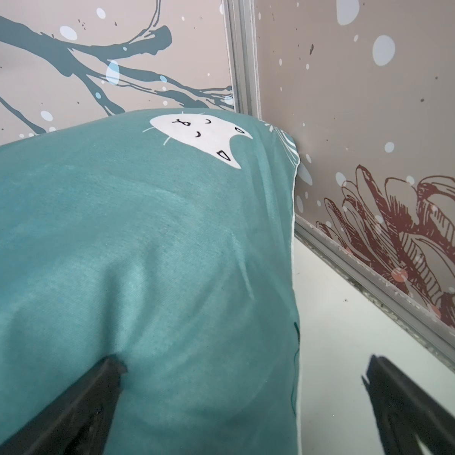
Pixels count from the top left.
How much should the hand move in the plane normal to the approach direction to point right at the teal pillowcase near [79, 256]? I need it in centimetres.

Move the gripper 6.4 cm to the left and 3.4 cm up.

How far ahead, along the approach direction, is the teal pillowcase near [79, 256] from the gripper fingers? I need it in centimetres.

About 2.0 cm along the axis.

